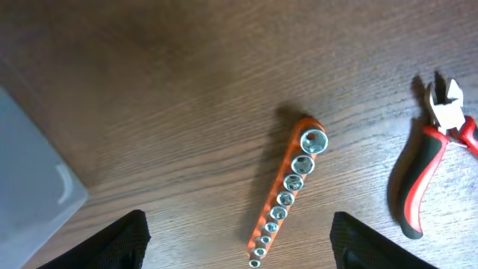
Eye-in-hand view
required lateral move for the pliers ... Right
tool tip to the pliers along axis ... 6.0 cm
